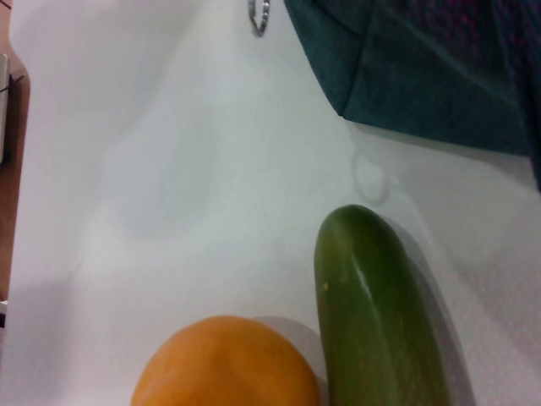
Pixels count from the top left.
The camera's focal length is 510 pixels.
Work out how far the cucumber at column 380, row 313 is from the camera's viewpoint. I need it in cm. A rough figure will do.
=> 19 centimeters
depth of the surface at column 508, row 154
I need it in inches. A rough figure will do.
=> 9 inches
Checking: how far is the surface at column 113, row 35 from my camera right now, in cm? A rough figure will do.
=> 33 centimeters
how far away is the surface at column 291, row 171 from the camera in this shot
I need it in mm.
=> 263 millimeters
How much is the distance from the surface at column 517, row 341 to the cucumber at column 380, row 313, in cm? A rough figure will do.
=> 6 centimeters
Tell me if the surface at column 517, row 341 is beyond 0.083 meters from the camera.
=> yes
